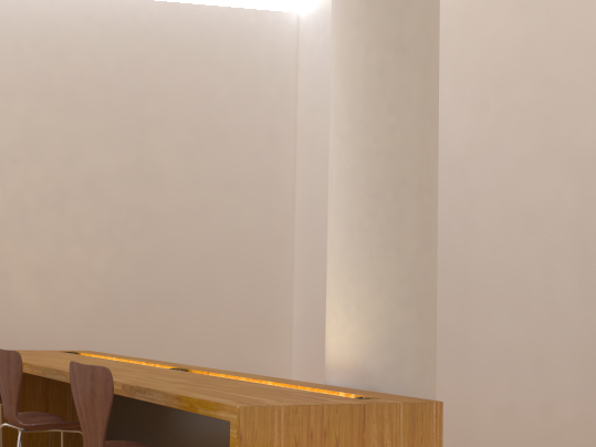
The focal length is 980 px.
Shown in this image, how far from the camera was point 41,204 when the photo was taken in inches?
246

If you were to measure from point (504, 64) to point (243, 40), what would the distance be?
2.23 metres

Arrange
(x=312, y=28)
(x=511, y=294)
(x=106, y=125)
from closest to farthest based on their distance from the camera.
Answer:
(x=511, y=294) → (x=106, y=125) → (x=312, y=28)

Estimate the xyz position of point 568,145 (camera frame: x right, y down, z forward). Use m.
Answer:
(1.38, -0.40, 5.20)

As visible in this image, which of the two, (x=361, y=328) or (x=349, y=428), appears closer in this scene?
(x=349, y=428)

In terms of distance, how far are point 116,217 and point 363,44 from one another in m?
3.17

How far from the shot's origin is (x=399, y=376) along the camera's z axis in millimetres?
3682

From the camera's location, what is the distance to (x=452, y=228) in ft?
19.3

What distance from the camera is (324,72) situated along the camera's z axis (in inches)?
280

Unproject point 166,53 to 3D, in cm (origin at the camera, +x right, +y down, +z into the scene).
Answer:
(-92, -119, 682)

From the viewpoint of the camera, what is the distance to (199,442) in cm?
453

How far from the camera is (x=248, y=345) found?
7.03 meters

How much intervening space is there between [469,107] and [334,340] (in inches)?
97.6

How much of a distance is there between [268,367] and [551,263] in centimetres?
255

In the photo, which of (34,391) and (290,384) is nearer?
(290,384)

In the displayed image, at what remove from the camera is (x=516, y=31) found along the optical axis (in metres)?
5.56

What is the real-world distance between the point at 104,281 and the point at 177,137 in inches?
45.1

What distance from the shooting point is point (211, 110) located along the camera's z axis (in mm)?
6992

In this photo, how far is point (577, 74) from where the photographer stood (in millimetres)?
5184

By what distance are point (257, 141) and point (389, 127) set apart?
138 inches

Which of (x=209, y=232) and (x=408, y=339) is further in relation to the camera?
(x=209, y=232)

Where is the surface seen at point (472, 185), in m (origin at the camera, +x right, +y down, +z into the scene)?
(0.99, -0.22, 5.77)

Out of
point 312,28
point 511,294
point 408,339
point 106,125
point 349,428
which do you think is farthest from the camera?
point 312,28
